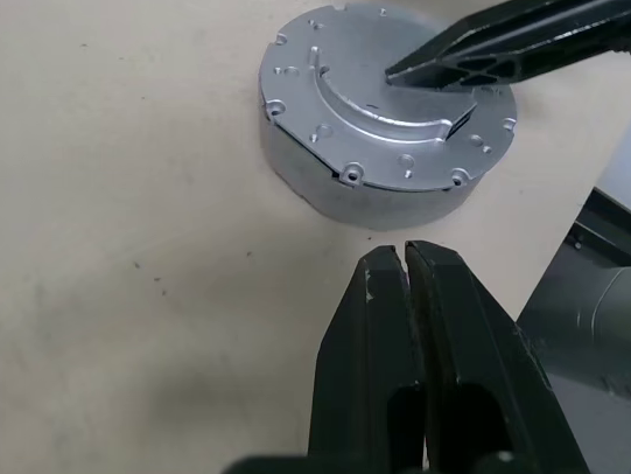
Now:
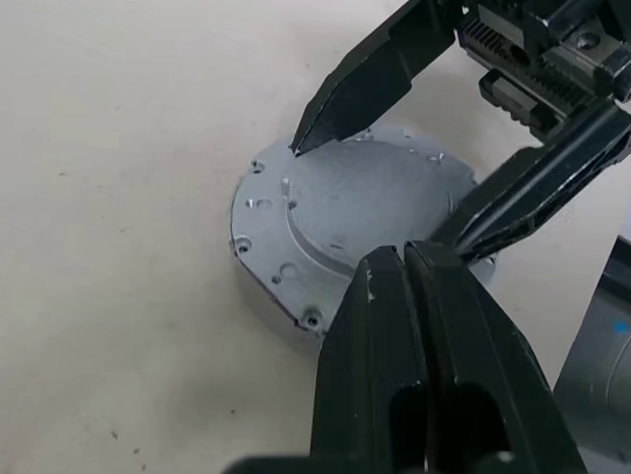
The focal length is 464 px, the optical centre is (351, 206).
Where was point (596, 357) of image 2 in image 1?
[585, 290]
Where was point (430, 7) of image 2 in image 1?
out of view
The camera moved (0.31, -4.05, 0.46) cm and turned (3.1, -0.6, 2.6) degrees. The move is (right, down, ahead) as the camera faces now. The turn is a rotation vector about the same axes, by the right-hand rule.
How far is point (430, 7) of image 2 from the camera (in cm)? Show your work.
Match in image 1: out of view, so can't triangulate
Depth by eye ≈ 16.1 cm
